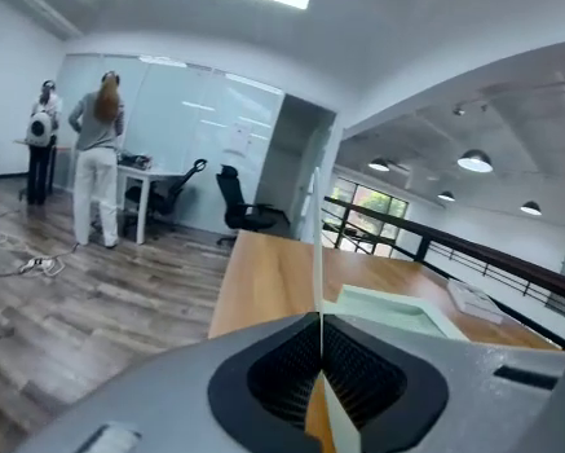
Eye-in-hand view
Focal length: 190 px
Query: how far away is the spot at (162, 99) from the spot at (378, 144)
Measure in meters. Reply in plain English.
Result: 5.75 m or so.
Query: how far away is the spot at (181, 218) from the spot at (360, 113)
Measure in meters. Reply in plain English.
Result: 3.10 m or so.
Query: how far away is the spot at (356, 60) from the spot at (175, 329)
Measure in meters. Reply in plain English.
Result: 4.06 m or so.
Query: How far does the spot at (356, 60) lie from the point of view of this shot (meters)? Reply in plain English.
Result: About 2.44 m.
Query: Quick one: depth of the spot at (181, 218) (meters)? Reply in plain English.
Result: Maybe 2.94 m.
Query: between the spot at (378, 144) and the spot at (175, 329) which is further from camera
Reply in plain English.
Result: The spot at (378, 144) sits farther back.
